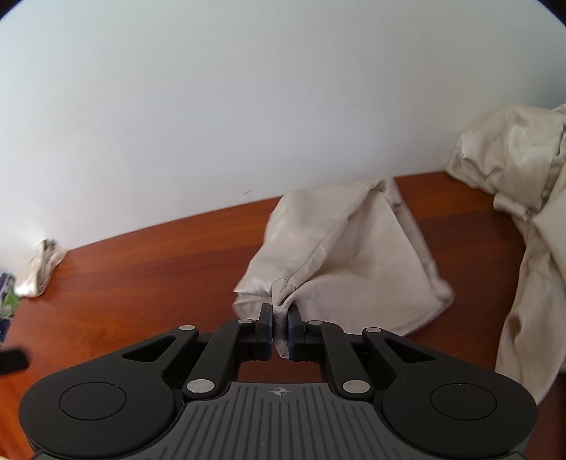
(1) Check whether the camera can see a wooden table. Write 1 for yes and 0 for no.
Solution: 1
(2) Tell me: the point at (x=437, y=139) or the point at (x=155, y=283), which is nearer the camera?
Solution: point at (x=437, y=139)
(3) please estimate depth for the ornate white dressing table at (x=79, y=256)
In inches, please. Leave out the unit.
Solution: ornate white dressing table not found
